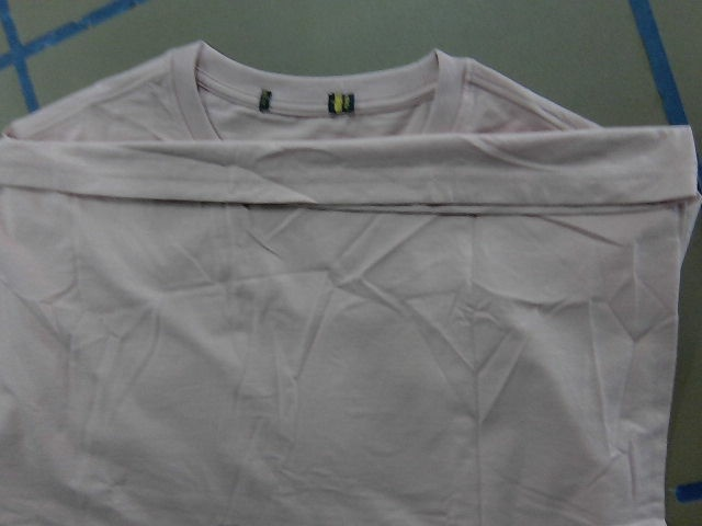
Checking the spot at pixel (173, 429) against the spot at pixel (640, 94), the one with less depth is the spot at pixel (640, 94).
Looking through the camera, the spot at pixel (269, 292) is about 13 inches away.
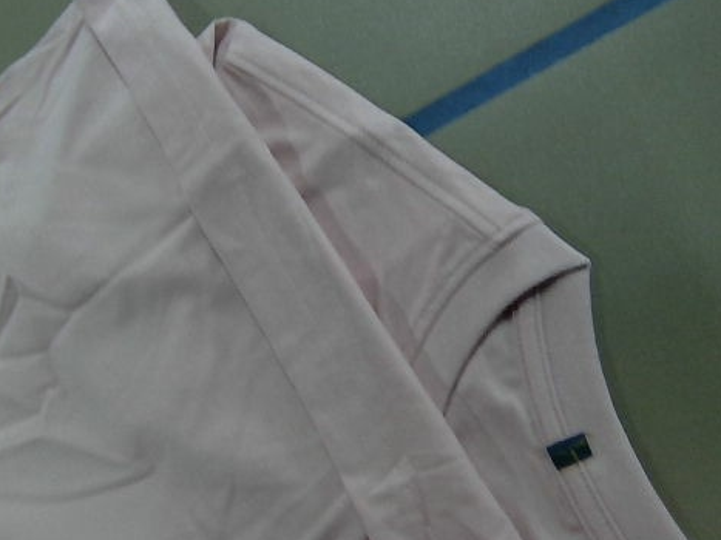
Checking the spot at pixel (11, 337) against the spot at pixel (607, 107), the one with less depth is the spot at pixel (607, 107).
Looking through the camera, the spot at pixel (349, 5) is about 10 inches away.
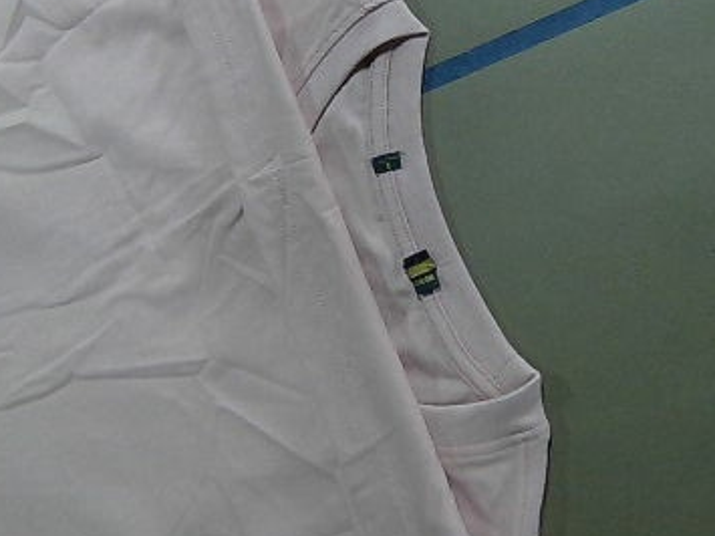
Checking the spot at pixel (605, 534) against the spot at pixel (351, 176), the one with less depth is the spot at pixel (605, 534).
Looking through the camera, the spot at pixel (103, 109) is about 18 inches away.
